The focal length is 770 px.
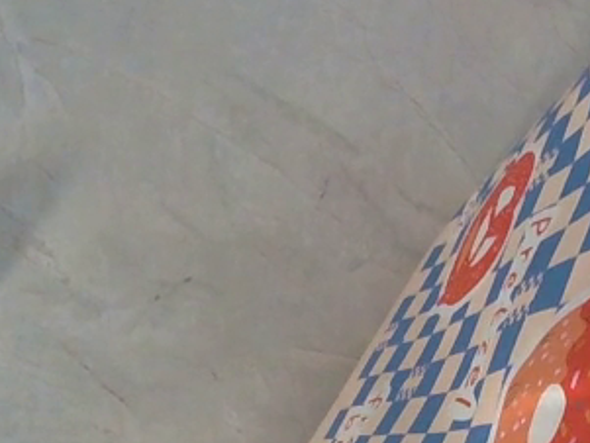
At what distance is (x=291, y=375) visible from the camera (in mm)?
353

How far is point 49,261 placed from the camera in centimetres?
35.1

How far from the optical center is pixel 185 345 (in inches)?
13.71

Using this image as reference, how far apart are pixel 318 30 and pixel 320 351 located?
0.580 ft

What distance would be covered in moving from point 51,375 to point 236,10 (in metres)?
0.21

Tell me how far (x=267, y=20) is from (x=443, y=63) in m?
0.10

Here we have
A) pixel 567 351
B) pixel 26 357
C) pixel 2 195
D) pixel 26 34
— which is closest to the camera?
pixel 567 351

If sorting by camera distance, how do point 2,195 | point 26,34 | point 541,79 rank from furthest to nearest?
point 541,79 > point 26,34 > point 2,195

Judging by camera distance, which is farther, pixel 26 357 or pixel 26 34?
pixel 26 34

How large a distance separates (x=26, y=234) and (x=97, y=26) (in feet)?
0.37

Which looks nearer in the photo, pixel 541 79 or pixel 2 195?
pixel 2 195

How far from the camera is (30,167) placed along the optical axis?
365mm

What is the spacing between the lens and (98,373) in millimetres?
337

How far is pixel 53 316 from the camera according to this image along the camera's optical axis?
13.46 inches

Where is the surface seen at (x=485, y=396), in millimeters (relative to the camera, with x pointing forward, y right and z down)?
(167, 42, 39)

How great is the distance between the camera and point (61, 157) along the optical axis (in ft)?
1.21

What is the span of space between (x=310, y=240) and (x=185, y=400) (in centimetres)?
9.9

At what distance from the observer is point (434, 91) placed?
16.89 inches

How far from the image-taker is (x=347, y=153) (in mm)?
403

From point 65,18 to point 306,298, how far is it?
0.18 meters

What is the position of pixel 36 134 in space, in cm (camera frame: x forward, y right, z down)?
(37.1, -11.8, -3.9)

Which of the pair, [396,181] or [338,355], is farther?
[396,181]

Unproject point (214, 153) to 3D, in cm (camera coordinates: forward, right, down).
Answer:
(38.7, -3.9, -3.2)
